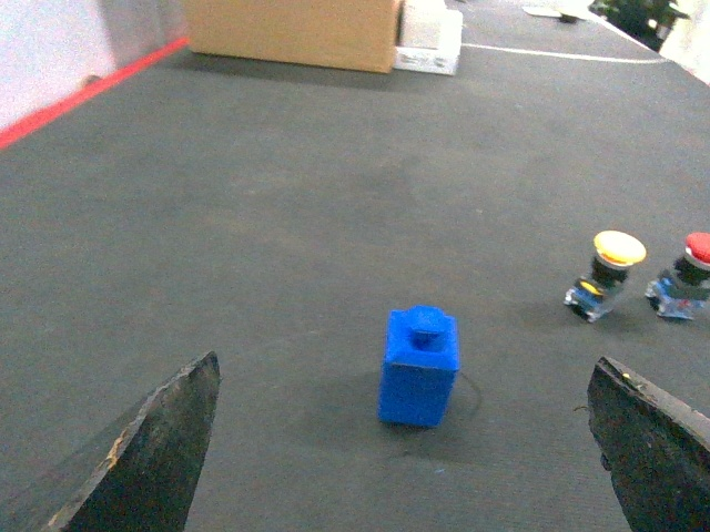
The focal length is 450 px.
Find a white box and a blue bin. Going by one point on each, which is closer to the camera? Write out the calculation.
White box: at (413, 38), depth: about 97.3 cm
Blue bin: at (419, 365), depth: about 27.4 cm
Depths: 27.4 < 97.3
Answer: blue bin
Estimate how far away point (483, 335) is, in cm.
39.0
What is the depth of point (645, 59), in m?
1.254
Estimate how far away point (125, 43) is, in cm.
92.0
